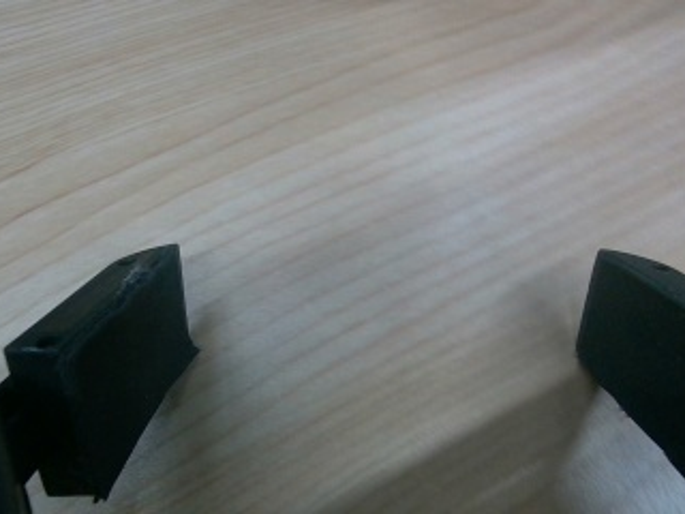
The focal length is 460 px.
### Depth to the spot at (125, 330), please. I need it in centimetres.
6.9 cm

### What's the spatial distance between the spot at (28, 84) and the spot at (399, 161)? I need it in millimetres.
107 mm

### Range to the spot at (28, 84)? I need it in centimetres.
13.0 cm

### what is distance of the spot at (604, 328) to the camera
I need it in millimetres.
82 mm

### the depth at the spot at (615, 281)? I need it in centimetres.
7.7 cm

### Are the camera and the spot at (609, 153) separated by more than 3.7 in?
yes

